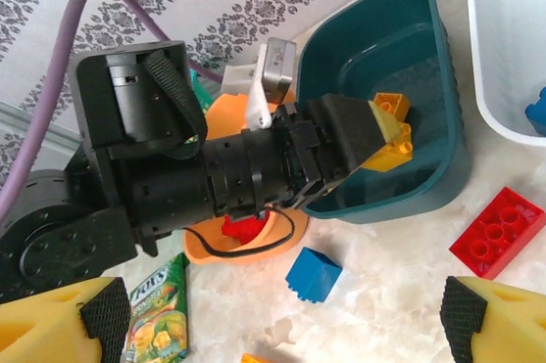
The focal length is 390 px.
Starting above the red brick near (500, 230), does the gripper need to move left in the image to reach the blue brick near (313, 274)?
Yes
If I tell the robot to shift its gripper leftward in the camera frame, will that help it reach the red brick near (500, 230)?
No
